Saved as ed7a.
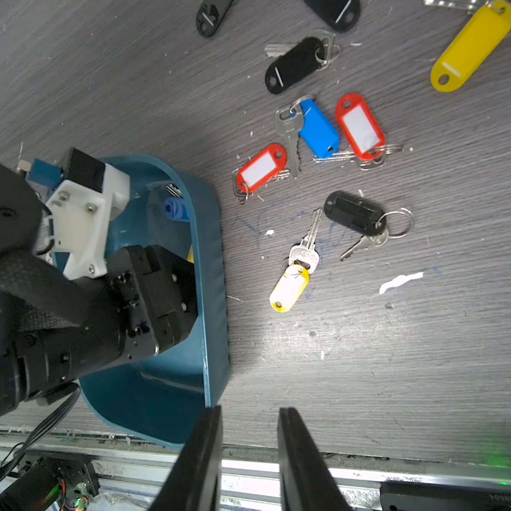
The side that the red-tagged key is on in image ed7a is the right.
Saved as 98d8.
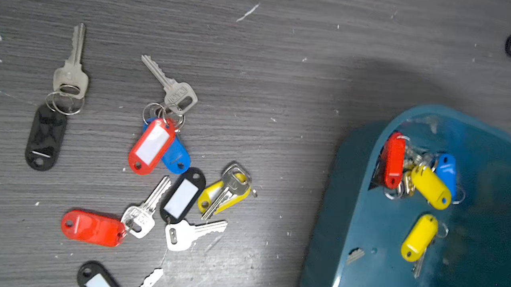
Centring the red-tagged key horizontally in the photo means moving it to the right.
